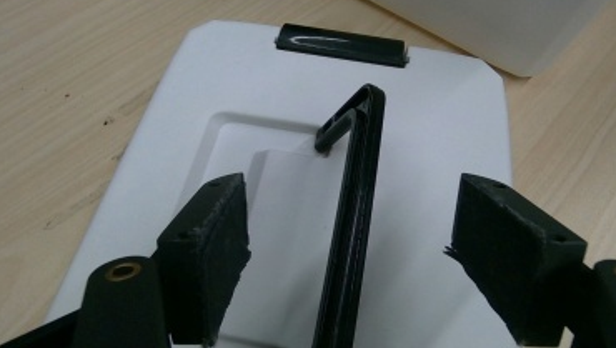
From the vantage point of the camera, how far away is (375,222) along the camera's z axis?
152mm

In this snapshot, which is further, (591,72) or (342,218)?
(591,72)

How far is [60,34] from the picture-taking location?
241mm

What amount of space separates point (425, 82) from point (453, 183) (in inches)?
2.18

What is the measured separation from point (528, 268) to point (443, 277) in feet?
0.251

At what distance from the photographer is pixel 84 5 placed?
0.252 metres

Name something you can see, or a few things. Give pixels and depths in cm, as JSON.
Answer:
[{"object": "black latch", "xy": [342, 45], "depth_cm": 18.6}, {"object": "bin", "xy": [481, 7], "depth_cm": 18.9}]

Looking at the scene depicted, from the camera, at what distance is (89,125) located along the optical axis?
20.8 cm

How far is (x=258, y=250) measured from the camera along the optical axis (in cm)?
15.1

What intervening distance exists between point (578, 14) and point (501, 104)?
51 mm

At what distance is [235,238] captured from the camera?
3.48 inches

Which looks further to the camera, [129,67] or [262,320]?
[129,67]

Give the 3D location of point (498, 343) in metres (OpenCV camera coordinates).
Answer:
(0.071, 0.063, 0.131)

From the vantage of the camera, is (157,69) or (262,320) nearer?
(262,320)

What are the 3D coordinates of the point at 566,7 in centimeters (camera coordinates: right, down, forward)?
(12.0, -7.7, 16.2)

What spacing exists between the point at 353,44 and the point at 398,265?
4.44 inches

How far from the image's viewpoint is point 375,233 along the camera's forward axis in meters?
0.150

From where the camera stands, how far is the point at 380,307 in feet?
0.453
